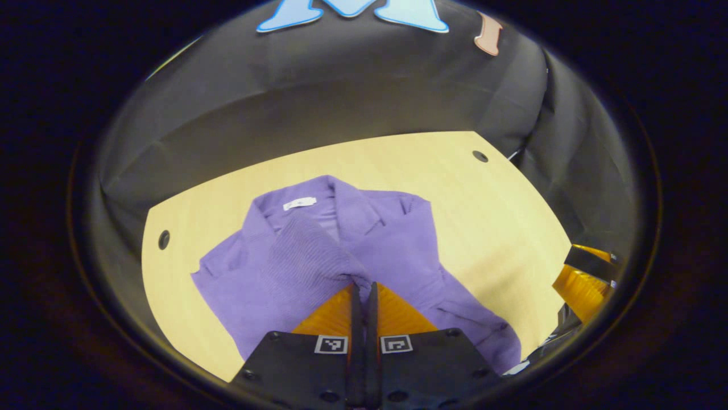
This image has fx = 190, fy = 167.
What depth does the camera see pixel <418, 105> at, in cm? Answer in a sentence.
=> It's 35.4 cm away.
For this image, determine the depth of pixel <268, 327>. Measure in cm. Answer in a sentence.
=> I'd say 16.3 cm.
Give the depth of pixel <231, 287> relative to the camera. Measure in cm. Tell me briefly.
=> Roughly 19.4 cm from the viewpoint.
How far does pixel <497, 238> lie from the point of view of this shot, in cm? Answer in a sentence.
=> The depth is 26.1 cm.
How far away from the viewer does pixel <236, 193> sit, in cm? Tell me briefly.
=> Estimated at 29.2 cm.
